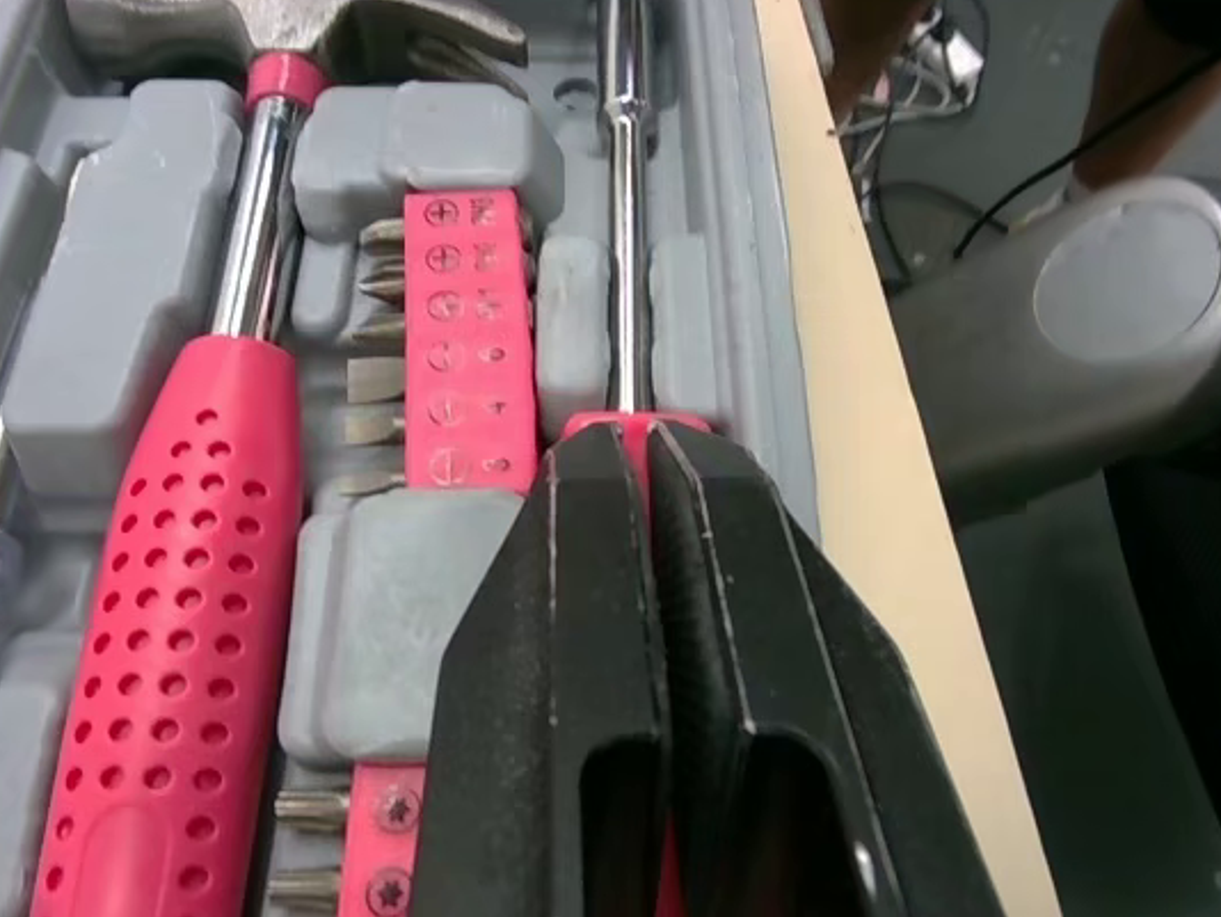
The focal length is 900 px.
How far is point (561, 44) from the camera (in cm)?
15.8
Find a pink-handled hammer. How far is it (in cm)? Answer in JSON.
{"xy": [225, 504], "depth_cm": 10.3}
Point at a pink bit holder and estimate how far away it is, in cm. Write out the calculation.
Position in the image: (440, 319)
Edges: (406, 342), (532, 341)
Size in the image = √((532 − 406)² + (342 − 341)²) = 126 px
Actual size ≈ 1.6 cm
Distance = focal length × actual size ÷ size in the image = 900 × 1.6 ÷ 126 = 11.4 cm
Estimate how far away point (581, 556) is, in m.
0.07
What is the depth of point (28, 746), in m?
0.10
